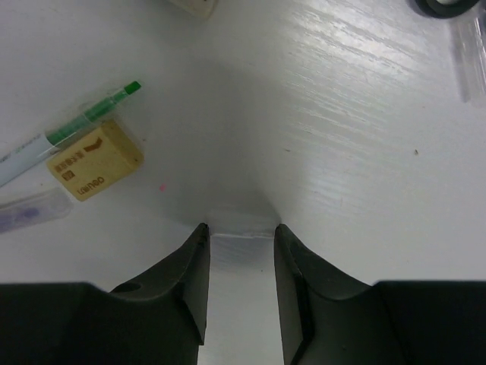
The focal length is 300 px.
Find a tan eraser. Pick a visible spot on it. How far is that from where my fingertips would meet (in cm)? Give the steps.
Where the fingertips would meet: at (242, 231), depth ≈ 14.9 cm
Tan eraser: at (105, 156), depth ≈ 11.8 cm
Ahead = object depth − fingertip depth = 11.8 − 14.9 = -3.1 cm
Right of the fingertips ≈ -5.4 cm
Down from the fingertips ≈ -3.5 cm
Total distance = √(ahead² + right² + down²) = √((-3.1)² + (-5.4)² + (-3.5)²) = 7.1 cm
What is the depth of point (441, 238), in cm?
15.0
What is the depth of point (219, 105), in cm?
11.9
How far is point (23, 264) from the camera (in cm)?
16.4
